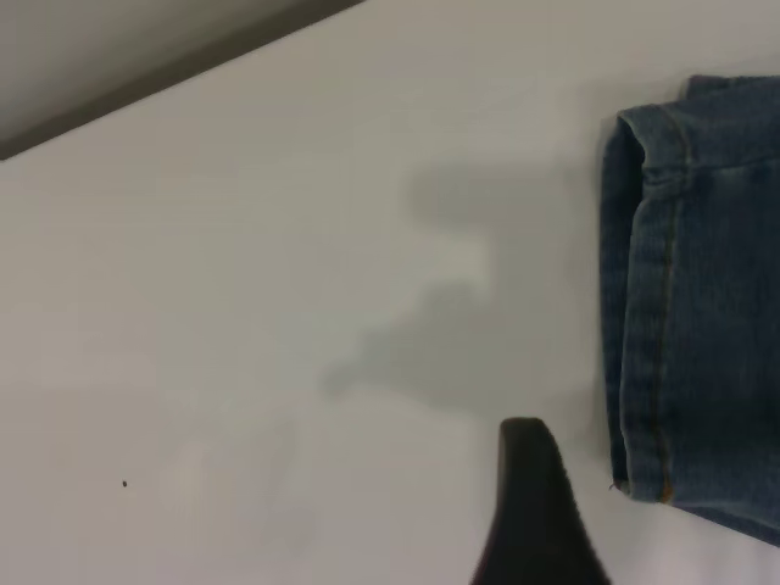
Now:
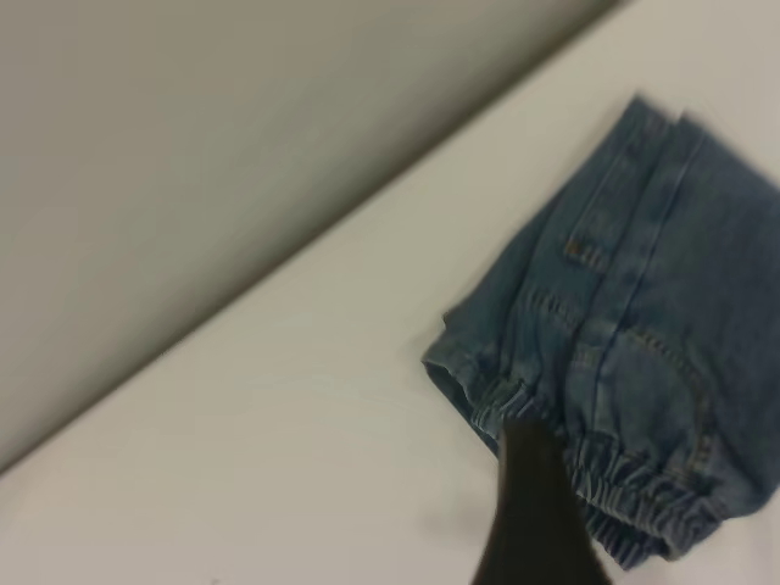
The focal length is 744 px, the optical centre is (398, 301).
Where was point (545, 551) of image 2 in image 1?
on the gripper
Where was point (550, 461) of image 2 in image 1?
on the gripper
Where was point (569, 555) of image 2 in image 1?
on the gripper
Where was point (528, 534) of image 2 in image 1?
on the gripper
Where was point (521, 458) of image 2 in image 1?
on the gripper
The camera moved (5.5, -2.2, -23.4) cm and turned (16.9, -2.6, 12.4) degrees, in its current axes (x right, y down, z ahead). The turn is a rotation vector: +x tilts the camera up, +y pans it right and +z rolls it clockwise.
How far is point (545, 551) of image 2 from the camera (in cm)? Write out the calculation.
In image 1: it moves with the camera, so can't triangulate
Depth ≈ 8.7 cm
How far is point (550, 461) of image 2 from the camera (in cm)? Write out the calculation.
In image 1: it moves with the camera, so can't triangulate
Depth ≈ 11.0 cm
